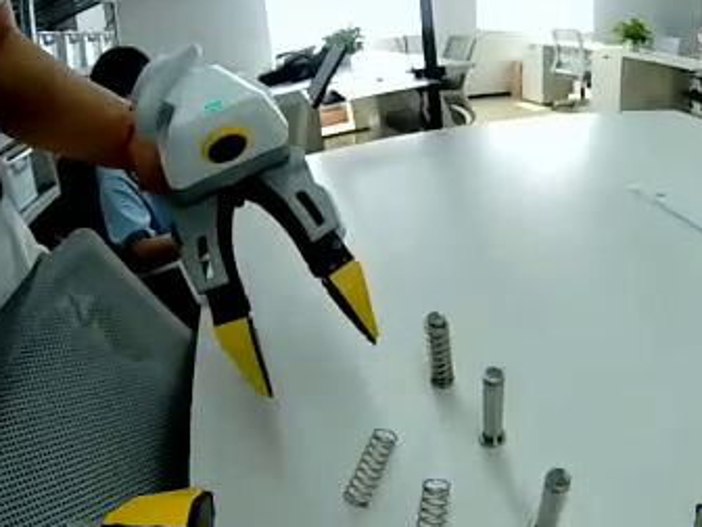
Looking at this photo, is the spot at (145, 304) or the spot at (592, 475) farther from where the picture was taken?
Farther: the spot at (145, 304)
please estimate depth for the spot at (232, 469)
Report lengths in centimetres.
Maybe 26 cm.
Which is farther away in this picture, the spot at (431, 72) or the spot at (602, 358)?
The spot at (431, 72), it's more distant.
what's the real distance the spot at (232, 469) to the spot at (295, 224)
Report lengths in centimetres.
Estimated: 16 cm.
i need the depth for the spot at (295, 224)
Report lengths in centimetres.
It's roughly 27 cm from the lens.
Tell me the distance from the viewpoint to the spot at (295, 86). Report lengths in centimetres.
Close to 226 cm.
